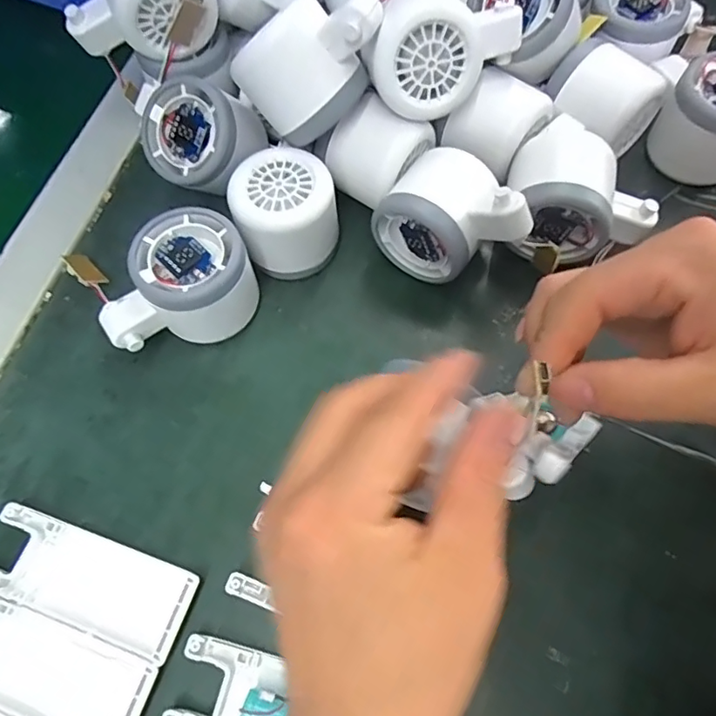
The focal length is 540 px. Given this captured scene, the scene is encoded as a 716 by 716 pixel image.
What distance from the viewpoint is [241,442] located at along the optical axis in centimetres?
28.5

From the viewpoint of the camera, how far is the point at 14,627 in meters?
0.246

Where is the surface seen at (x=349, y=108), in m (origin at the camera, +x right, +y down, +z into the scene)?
(-0.004, -0.135, 0.291)

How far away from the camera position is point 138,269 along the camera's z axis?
27.3cm

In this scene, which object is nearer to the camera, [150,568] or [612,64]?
[150,568]

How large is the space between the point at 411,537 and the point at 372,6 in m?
0.244

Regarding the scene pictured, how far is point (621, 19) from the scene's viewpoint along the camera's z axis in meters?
0.334

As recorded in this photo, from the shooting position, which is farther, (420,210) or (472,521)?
(420,210)

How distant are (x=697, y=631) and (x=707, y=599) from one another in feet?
0.050

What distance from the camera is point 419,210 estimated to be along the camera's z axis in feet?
0.896

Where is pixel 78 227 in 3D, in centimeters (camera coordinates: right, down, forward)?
(-17.9, -8.3, 34.5)

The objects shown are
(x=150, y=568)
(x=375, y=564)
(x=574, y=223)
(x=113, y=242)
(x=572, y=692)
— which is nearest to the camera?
(x=375, y=564)

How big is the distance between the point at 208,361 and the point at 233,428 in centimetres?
4.3

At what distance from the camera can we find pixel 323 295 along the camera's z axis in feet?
1.060

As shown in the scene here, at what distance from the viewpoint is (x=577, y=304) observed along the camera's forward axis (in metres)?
0.177

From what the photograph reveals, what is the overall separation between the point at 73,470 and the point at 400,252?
8.39 inches

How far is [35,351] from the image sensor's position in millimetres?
308

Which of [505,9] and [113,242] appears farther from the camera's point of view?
[113,242]

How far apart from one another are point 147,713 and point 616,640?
0.207m

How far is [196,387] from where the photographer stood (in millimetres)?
298

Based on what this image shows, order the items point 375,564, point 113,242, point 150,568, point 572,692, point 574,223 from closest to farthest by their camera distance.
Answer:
point 375,564 → point 572,692 → point 150,568 → point 574,223 → point 113,242

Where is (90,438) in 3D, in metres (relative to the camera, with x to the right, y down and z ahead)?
(-0.143, 0.043, 0.287)

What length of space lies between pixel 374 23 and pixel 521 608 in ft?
0.932
